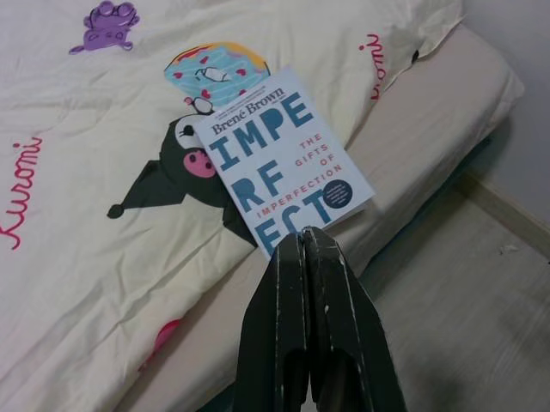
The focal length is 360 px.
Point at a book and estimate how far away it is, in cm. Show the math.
Position in the image: (290, 179)
Edges: (231, 196), (331, 132)
Size in the image = √((331 − 231)² + (196 − 132)²) = 119 px
Physical size ≈ 14.0 cm
Distance = focal length × physical size ÷ size in the image = 360 × 14.0 ÷ 119 = 42.4 cm
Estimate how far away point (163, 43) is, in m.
0.504
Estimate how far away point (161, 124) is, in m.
0.439
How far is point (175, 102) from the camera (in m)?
0.455
